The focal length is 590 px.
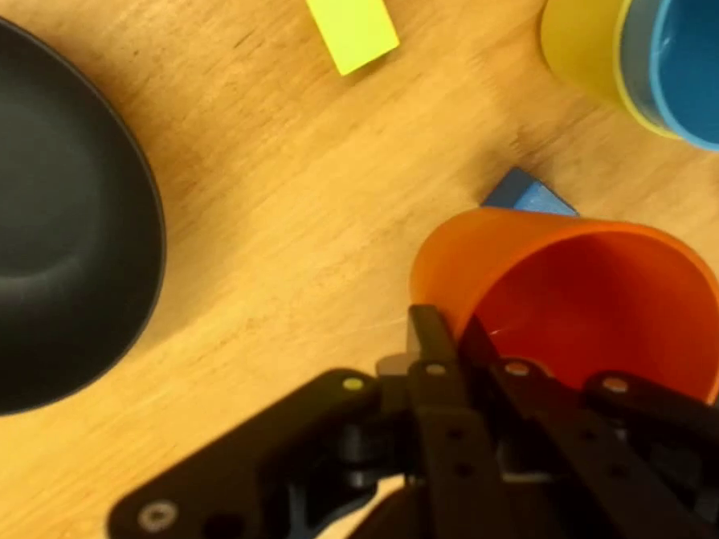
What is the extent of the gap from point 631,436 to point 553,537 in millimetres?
40

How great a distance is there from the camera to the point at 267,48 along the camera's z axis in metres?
0.269

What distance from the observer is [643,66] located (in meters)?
0.201

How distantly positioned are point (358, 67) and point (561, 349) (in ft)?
0.461

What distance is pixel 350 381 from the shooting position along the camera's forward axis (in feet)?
0.396

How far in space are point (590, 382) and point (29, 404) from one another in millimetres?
233

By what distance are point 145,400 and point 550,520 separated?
0.961 ft

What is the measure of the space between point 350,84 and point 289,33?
1.43 inches

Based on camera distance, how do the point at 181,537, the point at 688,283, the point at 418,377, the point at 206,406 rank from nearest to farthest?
the point at 181,537 → the point at 418,377 → the point at 688,283 → the point at 206,406

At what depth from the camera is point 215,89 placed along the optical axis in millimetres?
272

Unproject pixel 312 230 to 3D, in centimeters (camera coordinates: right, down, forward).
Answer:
(-2.5, -2.0, 30.9)

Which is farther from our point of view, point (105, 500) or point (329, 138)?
point (105, 500)

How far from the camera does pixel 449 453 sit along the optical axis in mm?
93

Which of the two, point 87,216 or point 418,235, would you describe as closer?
point 87,216

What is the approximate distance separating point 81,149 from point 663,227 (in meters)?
0.313

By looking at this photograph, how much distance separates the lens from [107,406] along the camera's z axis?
333 millimetres

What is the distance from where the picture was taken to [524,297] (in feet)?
0.750

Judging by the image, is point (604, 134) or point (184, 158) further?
point (604, 134)

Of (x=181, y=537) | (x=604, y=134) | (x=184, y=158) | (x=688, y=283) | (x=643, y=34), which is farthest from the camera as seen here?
(x=604, y=134)

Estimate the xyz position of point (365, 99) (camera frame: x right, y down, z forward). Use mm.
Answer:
(3, -82, 286)

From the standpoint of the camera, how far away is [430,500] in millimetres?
82

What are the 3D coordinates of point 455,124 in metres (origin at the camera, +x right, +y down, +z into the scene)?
(0.048, -0.072, 0.298)

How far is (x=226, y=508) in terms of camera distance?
0.284ft
